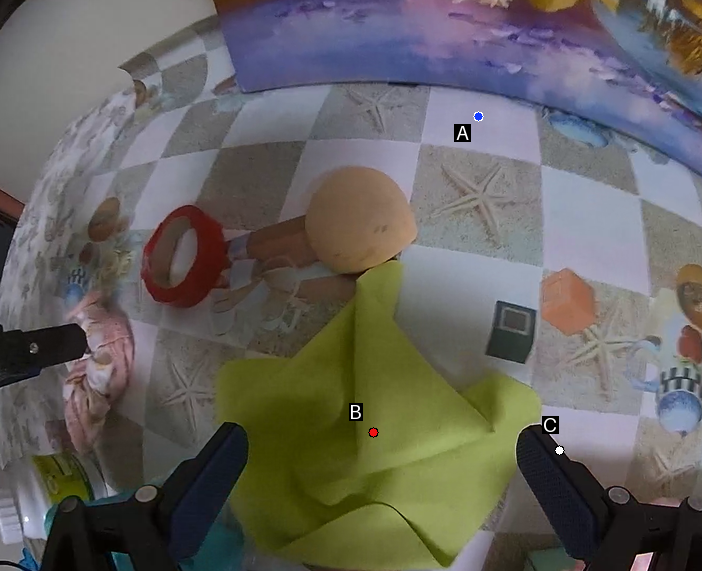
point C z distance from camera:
72 mm.
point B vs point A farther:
Point A.
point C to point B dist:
63 mm.
